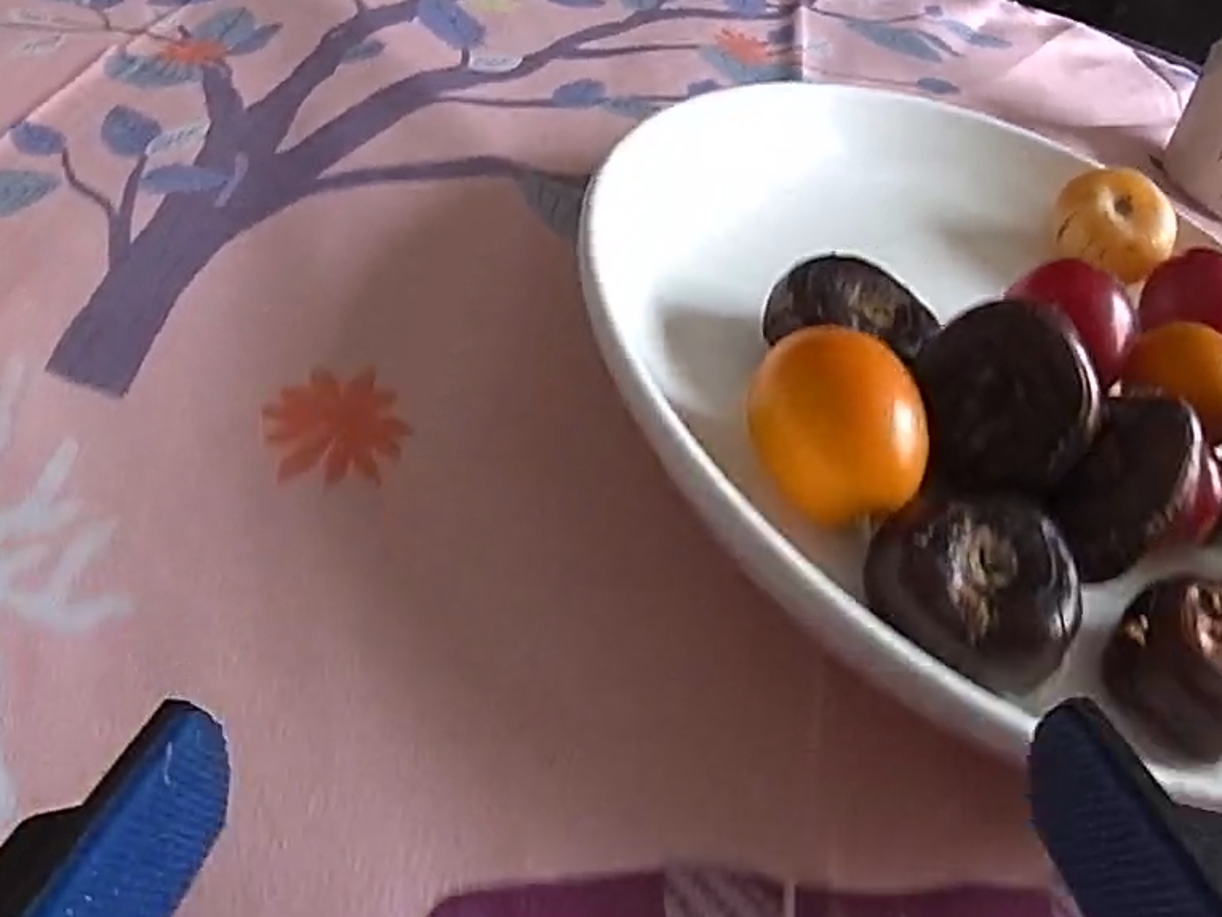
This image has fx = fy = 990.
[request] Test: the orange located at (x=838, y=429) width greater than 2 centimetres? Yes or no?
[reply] Yes
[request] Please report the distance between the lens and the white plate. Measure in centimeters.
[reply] 26 centimetres
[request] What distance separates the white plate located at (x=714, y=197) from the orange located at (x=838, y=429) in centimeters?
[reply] 11 centimetres
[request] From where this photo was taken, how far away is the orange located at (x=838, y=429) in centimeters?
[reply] 18 centimetres
